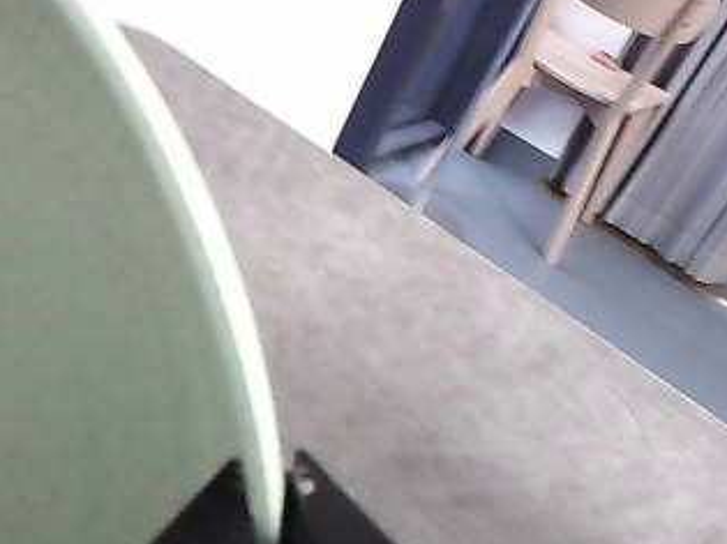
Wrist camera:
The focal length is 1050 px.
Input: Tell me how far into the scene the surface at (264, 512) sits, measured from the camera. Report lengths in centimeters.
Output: Looks like 11.4 cm.
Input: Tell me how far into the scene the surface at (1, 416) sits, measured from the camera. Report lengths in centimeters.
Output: Looks like 15.8 cm.
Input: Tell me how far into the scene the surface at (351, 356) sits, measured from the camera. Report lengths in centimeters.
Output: Looks like 70.1 cm.
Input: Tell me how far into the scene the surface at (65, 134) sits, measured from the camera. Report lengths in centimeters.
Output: Looks like 13.6 cm.
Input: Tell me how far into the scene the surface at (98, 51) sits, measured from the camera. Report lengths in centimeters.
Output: Looks like 12.5 cm.
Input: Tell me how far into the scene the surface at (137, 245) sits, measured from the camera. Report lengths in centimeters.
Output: Looks like 13.7 cm.
